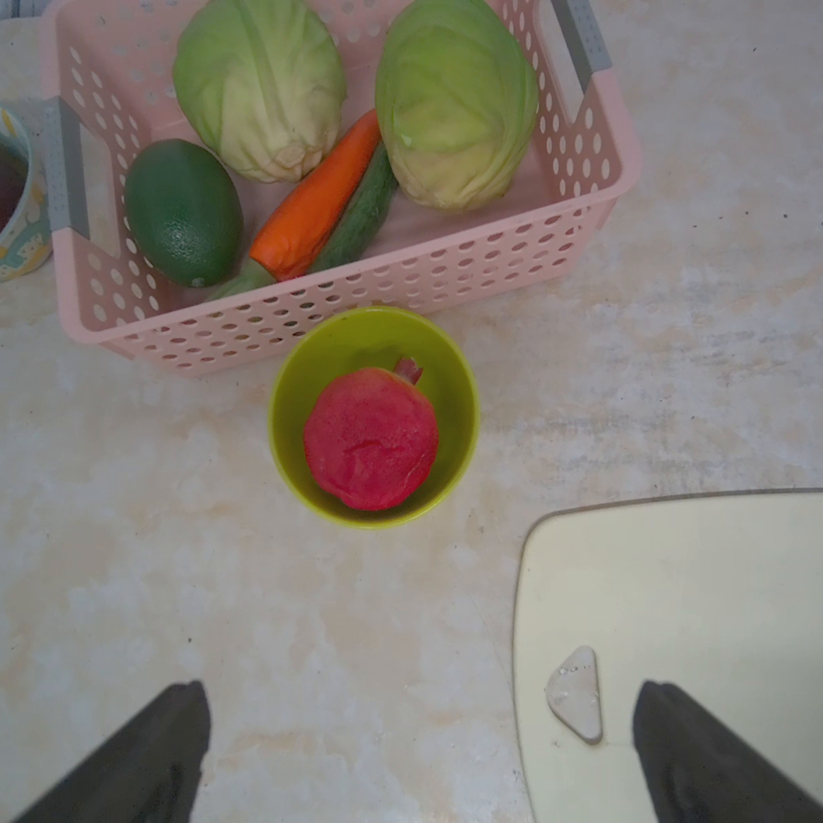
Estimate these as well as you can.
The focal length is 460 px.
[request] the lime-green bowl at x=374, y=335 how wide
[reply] approx. 11.0 cm
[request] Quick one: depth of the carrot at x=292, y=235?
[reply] approx. 28.0 cm
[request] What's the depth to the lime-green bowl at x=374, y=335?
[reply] approx. 26.0 cm
